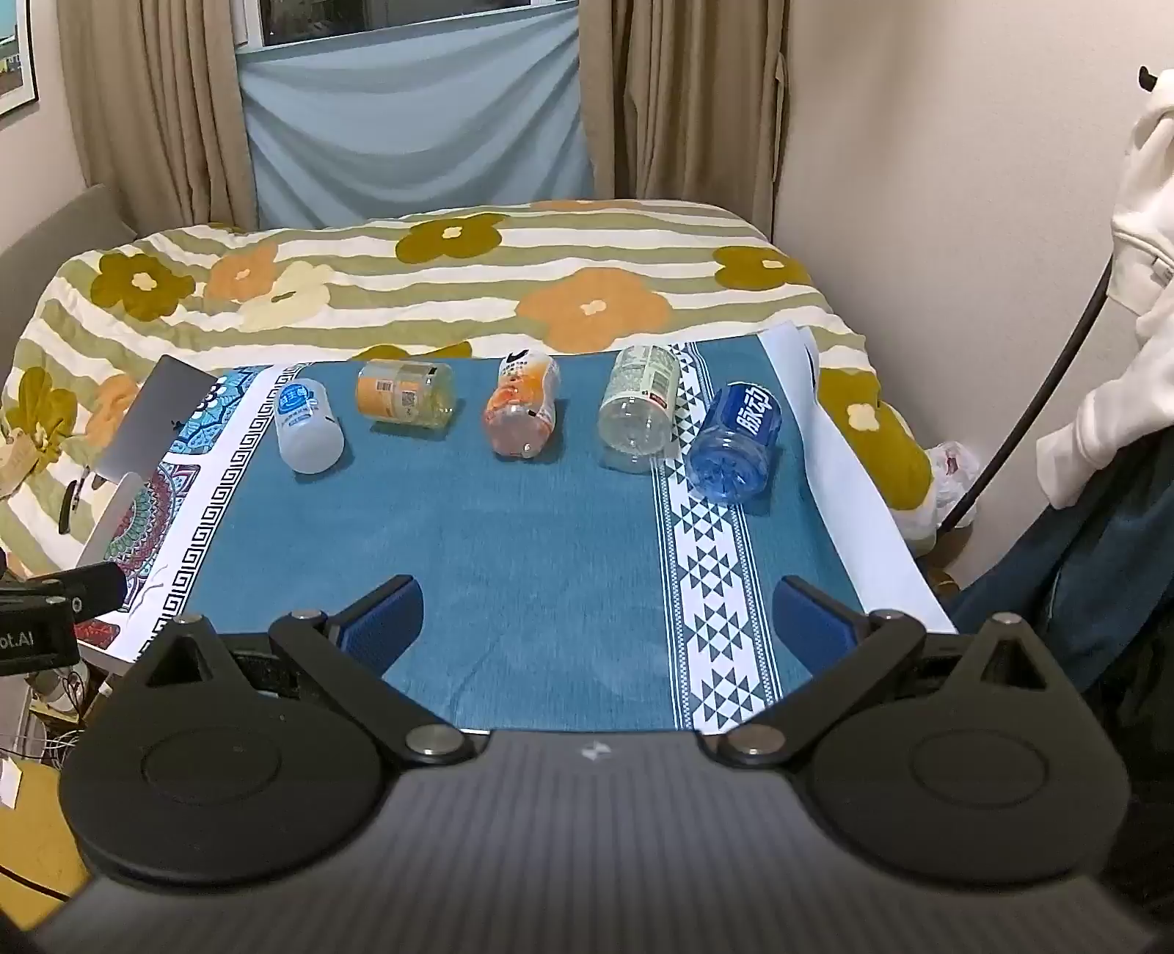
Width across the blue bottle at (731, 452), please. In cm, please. Probably around 6.2 cm.
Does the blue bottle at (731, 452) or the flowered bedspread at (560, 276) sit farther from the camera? It's the flowered bedspread.
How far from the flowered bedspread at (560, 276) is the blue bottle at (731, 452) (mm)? The distance is about 799 mm.
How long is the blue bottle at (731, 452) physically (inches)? It comes to about 4.1 in.
